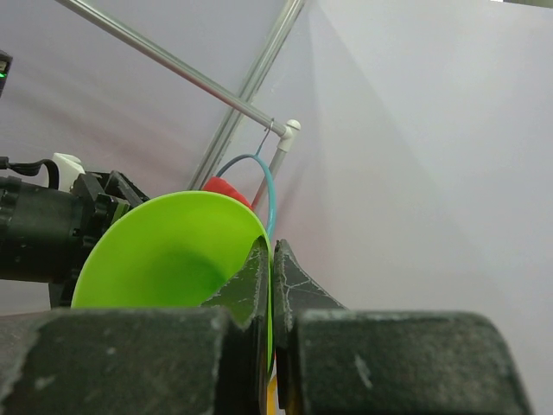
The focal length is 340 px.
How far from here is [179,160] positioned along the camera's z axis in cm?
83.1

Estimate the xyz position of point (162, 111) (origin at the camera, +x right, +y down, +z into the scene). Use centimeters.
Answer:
(-24.9, -21.2, 73.2)

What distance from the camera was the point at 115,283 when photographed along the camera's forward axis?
13.7cm

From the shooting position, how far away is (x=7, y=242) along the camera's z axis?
171 millimetres

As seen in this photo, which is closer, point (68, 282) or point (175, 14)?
point (68, 282)

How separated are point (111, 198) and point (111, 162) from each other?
1.921 ft

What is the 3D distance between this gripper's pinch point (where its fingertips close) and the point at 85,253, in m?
0.109

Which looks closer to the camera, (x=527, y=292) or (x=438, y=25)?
(x=527, y=292)

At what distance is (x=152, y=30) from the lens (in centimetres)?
63.2

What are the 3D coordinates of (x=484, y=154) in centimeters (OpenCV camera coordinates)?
(35.7, -9.3, 57.3)

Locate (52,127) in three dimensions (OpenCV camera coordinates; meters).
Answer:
(-0.396, -0.143, 0.590)

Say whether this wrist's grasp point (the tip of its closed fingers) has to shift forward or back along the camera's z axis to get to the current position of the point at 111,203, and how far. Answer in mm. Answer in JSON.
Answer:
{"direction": "forward", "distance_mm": 34}

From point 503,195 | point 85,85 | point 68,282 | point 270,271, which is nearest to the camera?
point 270,271

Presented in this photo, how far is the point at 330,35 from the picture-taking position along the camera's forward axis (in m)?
0.784

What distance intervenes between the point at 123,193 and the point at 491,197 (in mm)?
569

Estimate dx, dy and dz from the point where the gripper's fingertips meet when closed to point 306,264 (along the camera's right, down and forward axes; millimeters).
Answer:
(65, 100, 562)

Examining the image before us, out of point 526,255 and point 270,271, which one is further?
point 526,255

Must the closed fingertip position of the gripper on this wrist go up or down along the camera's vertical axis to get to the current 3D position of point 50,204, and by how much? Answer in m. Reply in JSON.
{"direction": "up", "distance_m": 0.019}

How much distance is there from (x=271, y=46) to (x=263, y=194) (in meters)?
0.401

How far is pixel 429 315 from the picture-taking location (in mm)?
34

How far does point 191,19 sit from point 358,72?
0.364 meters

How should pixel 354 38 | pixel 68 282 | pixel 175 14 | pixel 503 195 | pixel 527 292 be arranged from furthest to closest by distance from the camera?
pixel 354 38 → pixel 175 14 → pixel 503 195 → pixel 527 292 → pixel 68 282

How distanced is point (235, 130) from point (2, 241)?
2.432 feet

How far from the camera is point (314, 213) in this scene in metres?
0.724

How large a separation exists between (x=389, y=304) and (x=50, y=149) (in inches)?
26.60

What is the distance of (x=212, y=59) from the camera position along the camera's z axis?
759 millimetres

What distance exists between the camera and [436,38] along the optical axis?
2.134 feet
